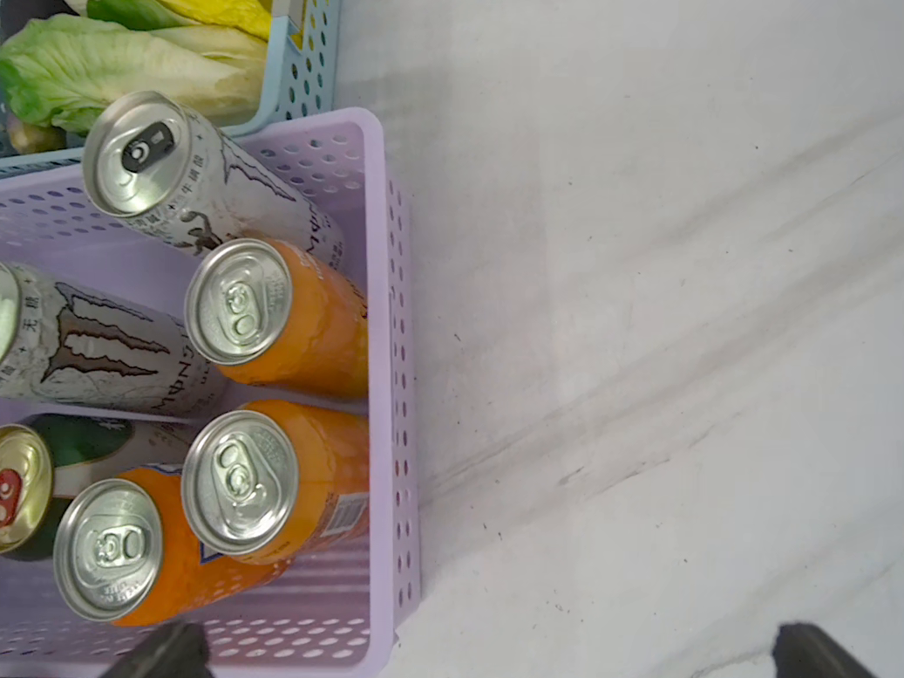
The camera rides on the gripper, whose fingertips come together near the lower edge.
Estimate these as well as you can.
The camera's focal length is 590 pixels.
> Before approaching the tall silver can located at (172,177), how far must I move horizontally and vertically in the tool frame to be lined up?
left 13.6 cm, up 2.9 cm
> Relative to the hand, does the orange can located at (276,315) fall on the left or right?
left
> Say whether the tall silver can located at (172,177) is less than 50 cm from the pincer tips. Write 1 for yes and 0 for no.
1
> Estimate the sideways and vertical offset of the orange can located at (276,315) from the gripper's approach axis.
left 9.5 cm, down 2.3 cm
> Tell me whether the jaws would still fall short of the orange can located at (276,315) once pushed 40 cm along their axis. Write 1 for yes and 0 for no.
0
